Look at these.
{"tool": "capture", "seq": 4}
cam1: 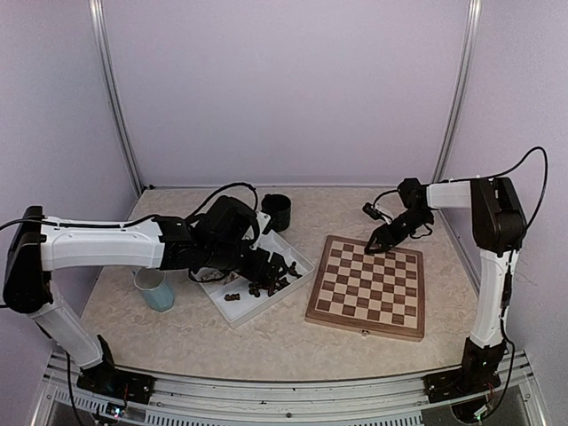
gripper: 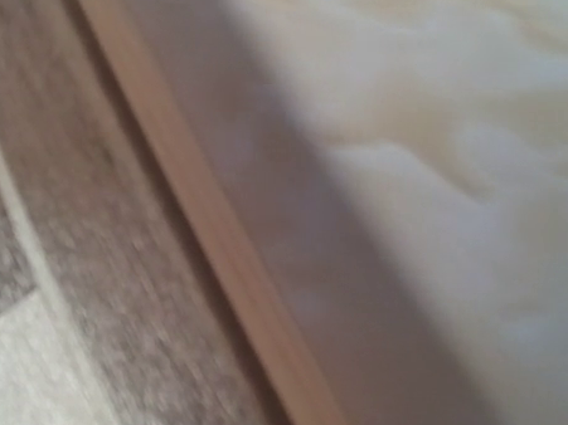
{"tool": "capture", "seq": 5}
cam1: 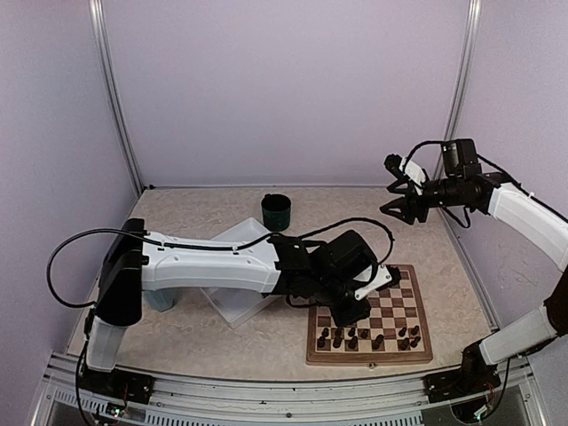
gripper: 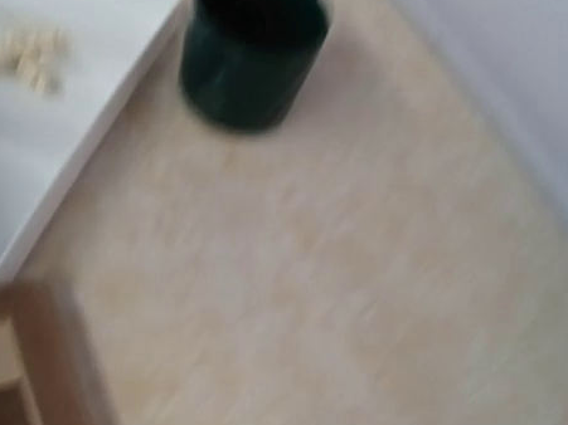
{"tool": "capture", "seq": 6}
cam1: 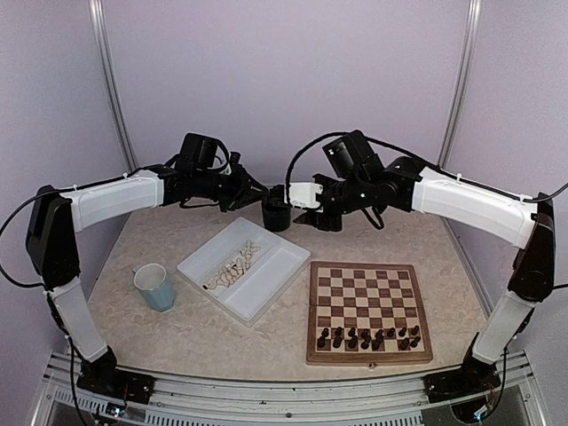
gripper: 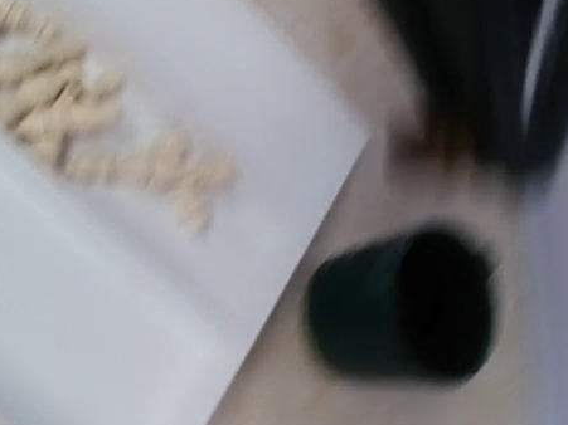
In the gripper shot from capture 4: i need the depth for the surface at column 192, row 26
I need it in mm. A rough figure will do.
~111 millimeters
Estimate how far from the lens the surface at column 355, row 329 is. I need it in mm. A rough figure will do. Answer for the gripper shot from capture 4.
~100 millimeters
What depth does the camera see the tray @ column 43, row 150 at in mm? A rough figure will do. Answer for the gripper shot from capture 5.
~389 millimeters
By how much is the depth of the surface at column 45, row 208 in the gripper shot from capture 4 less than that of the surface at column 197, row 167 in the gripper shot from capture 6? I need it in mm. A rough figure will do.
247 millimeters
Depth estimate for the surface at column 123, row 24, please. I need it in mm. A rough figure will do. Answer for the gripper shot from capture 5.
~465 millimeters
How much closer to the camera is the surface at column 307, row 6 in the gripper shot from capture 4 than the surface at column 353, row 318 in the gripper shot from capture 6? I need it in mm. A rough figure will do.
247 millimeters
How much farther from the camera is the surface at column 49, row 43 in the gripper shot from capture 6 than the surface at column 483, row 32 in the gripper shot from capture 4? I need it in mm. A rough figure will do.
227 millimeters
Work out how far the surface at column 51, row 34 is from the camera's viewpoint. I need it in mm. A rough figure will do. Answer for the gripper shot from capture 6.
~323 millimeters
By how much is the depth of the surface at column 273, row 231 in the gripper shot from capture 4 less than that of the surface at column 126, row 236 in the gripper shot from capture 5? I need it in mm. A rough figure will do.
276 millimeters
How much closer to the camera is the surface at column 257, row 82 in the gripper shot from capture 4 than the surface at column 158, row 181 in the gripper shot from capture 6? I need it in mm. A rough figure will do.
226 millimeters
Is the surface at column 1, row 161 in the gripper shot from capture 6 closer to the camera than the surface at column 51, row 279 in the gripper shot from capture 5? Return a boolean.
true
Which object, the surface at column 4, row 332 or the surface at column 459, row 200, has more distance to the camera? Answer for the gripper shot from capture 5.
the surface at column 459, row 200
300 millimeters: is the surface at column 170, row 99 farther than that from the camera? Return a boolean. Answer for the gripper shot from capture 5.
true
